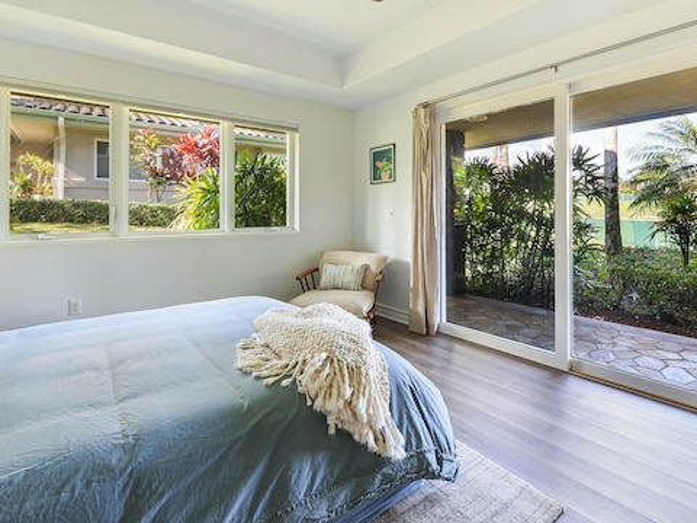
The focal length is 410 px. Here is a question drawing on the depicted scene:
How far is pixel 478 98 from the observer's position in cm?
349

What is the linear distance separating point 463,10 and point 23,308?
152 inches

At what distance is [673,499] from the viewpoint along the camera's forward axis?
5.24ft

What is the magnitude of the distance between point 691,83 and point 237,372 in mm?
3004

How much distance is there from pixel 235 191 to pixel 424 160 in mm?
1927

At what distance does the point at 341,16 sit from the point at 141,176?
7.23 ft

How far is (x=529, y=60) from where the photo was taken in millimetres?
3049

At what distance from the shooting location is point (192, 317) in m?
2.16

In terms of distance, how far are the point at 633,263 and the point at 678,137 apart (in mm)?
840

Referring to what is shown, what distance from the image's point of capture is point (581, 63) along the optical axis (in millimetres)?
2771

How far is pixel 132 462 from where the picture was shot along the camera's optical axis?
1.05 metres

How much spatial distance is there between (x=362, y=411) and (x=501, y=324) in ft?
8.73

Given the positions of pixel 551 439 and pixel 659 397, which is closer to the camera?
pixel 551 439

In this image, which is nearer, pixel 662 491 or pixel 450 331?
pixel 662 491

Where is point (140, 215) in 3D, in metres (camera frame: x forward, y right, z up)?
(3.81, -1.85, 0.41)

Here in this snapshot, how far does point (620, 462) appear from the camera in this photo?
1846 mm

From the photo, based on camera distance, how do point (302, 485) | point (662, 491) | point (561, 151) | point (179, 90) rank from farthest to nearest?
point (179, 90), point (561, 151), point (662, 491), point (302, 485)

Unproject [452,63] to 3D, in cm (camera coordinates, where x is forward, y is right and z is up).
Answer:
(334, 86, 162)

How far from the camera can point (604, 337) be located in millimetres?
2933

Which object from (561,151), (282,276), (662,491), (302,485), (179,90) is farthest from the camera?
(282,276)

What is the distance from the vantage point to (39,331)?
197 cm

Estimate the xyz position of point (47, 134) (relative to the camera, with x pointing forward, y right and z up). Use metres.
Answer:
(3.41, -2.37, 1.01)

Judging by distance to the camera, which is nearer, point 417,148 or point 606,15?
point 606,15
